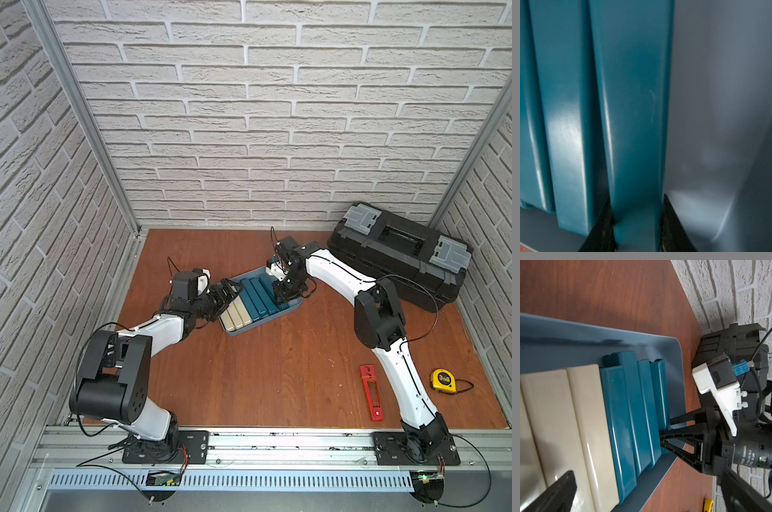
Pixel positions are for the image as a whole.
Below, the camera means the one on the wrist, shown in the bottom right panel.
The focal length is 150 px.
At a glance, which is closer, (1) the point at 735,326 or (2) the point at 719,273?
(2) the point at 719,273

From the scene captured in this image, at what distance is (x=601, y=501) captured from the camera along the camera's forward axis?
134 millimetres

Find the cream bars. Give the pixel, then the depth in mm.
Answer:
[532,413], 92 mm

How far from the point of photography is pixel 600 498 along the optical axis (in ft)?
0.44

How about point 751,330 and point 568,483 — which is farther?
point 751,330

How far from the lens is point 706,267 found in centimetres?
38.3

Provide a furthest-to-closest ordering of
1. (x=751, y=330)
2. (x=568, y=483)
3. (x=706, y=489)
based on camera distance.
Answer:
(x=706, y=489), (x=751, y=330), (x=568, y=483)

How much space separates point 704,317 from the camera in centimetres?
54.3

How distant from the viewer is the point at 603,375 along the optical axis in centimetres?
13.6

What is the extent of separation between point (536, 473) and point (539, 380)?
5.4cm

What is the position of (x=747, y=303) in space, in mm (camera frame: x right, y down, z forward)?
(322, -246, 464)

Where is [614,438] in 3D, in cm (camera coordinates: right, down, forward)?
(-3.0, 4.7, 14.5)

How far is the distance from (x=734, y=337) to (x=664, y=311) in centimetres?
24.3

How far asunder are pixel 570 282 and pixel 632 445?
16.8cm

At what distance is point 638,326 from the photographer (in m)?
0.23

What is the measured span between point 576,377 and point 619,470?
0.317ft

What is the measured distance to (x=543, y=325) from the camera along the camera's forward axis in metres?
0.10

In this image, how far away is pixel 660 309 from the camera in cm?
29.2
